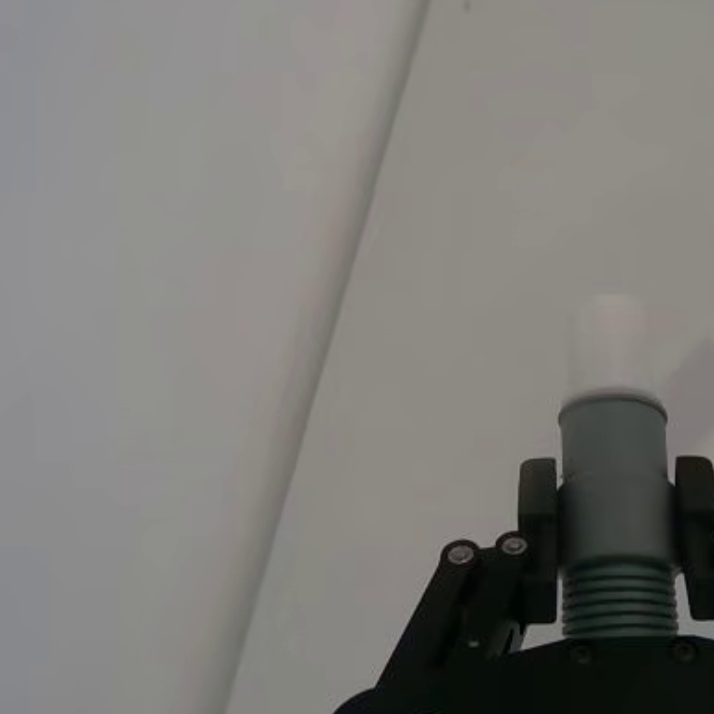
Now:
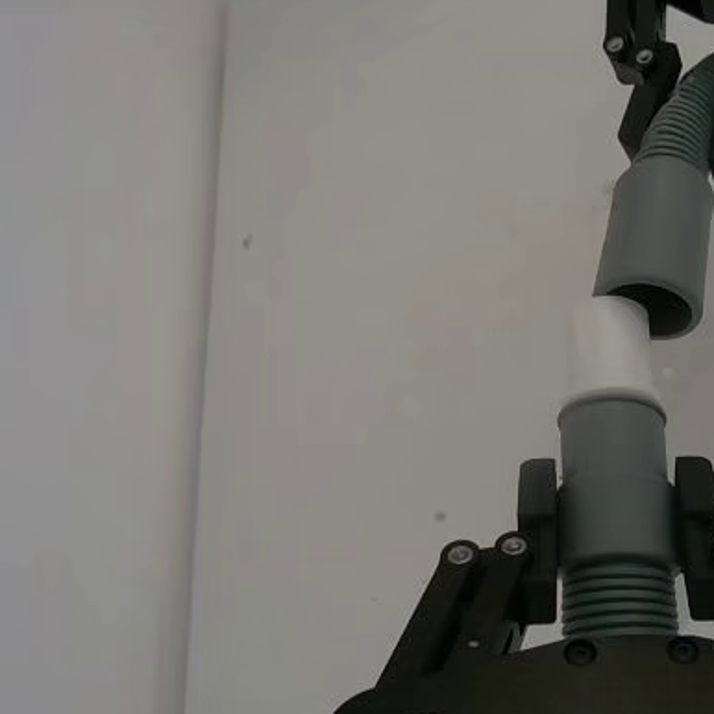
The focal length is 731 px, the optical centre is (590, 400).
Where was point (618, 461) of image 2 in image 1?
moved
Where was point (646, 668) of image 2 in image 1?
on the gripper
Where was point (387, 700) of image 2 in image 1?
on the gripper
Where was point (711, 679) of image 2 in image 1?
on the gripper
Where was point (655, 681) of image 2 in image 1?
on the gripper
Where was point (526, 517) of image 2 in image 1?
on the gripper
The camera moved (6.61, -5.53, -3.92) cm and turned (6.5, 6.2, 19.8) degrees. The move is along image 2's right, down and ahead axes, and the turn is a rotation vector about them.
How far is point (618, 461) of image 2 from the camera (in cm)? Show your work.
Match in image 1: it moved, so can't triangulate
Depth by eye ≈ 14.8 cm
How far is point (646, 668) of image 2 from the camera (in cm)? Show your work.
Match in image 1: it moves with the camera, so can't triangulate
Depth by eye ≈ 10.2 cm
